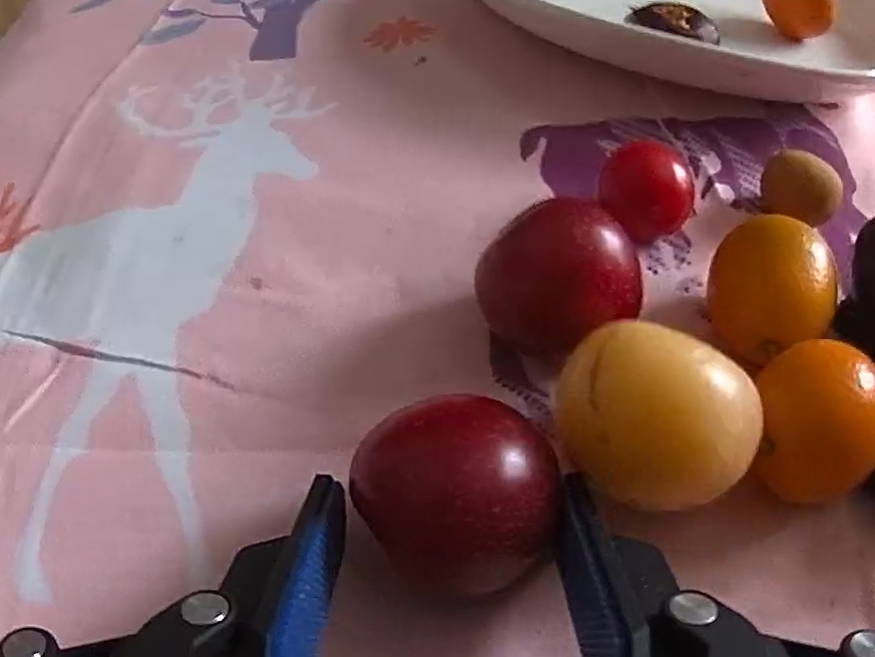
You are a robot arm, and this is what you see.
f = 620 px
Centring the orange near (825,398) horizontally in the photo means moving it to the left.
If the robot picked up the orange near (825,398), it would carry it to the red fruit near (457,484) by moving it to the left in the frame.
